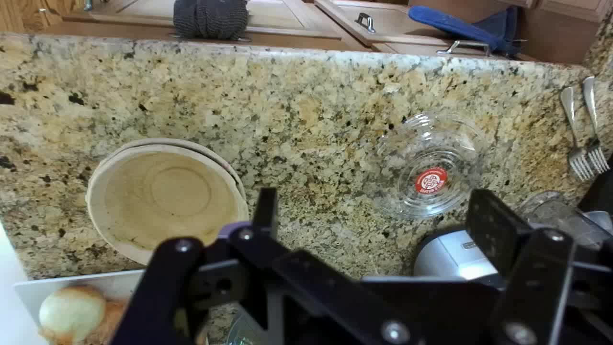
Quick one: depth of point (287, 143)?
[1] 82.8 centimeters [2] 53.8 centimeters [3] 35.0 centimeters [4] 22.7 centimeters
[2]
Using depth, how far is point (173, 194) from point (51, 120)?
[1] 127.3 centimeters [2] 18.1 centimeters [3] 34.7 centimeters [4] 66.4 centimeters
[2]
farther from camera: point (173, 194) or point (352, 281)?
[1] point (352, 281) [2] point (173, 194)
[2]
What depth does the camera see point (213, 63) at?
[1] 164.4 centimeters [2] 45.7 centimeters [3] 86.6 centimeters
[2]
